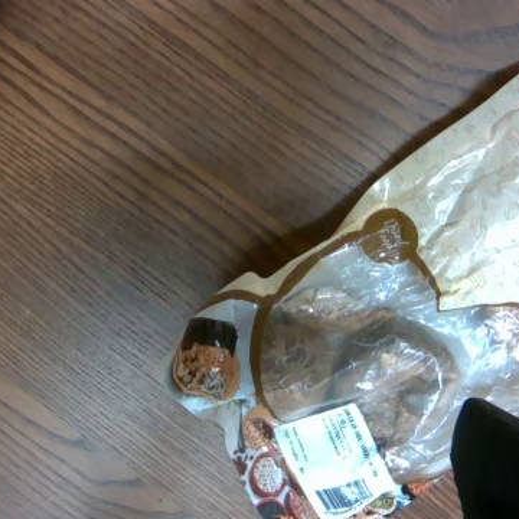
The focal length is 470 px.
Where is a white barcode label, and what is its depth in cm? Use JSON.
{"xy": [342, 462], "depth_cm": 20.8}
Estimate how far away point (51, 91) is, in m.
0.228
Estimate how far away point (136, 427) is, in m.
0.259
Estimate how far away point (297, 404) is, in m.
0.206
